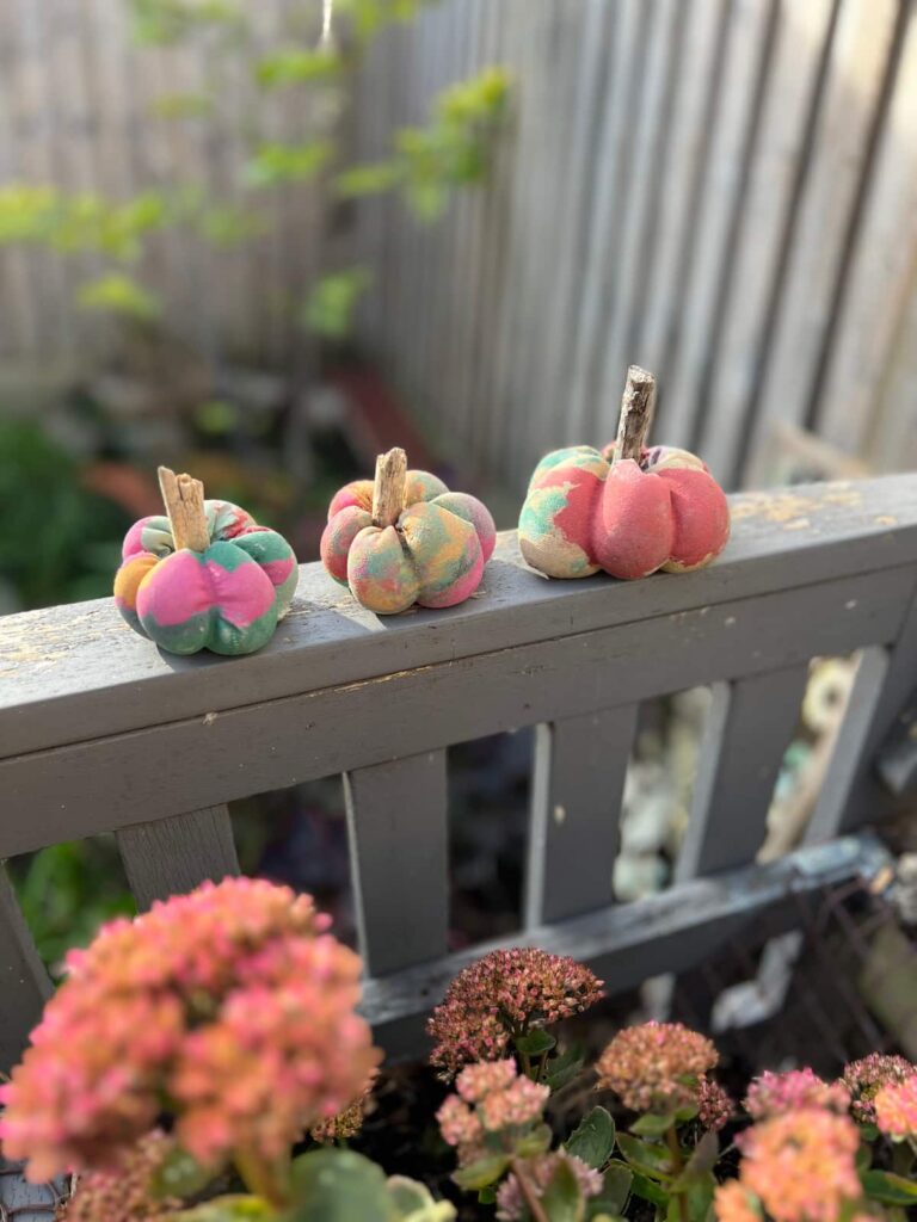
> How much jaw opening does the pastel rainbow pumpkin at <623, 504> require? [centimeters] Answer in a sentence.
The pastel rainbow pumpkin at <623, 504> has a width of 7.6 cm.
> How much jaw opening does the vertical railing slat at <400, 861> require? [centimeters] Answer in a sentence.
The vertical railing slat at <400, 861> has a width of 3.9 cm.
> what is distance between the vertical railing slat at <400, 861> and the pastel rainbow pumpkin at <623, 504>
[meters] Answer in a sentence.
The pastel rainbow pumpkin at <623, 504> lies at a distance from the vertical railing slat at <400, 861> of about 0.181 m.
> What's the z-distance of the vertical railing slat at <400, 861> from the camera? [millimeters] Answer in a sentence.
The range from the camera to the vertical railing slat at <400, 861> is 542 mm.
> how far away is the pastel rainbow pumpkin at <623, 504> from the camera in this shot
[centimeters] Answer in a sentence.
The range from the camera to the pastel rainbow pumpkin at <623, 504> is 46.5 cm.
